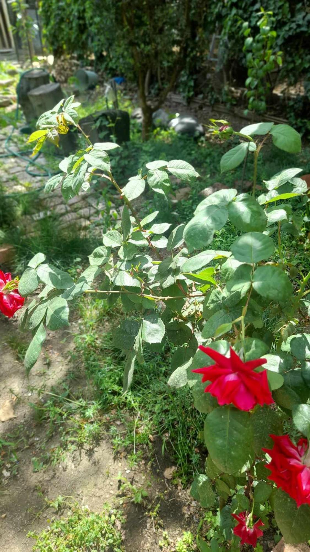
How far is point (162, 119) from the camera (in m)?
4.992
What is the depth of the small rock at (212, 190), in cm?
296.5
